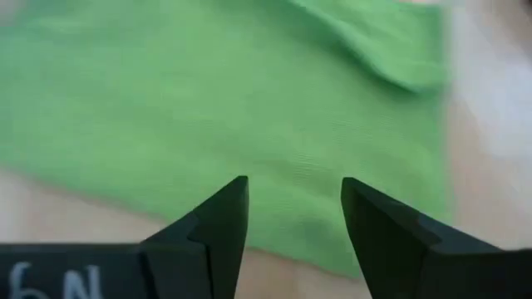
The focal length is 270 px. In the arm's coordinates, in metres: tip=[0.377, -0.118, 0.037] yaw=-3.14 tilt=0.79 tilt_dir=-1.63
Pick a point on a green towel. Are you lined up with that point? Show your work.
Green towel: pixel (170, 95)
Going straight down, the gripper lands at: (278, 216)
Error right in the picture: about -0.069 m
Error up in the picture: about 0.074 m
Picture right, in the arm's axes = (cos(yaw), sin(yaw)) = (cos(-3.14), sin(-3.14)) = (-1.000, -0.002)
Picture up, in the arm's axes = (-sin(yaw), cos(yaw)) = (0.002, -1.000)
Move = error right * picture right + error up * picture up = -0.069 * (-1.000, -0.002) + 0.074 * (0.002, -1.000) = (0.069, -0.074) m
New position = tip + move = (0.377, -0.118) + (0.069, -0.074) = (0.446, -0.192) m
Length of the move = sqrt(0.069^2 + (-0.074)^2) = 0.101 m
Lined up (within 0.02 m)? 0.101 >= 0.02, so no
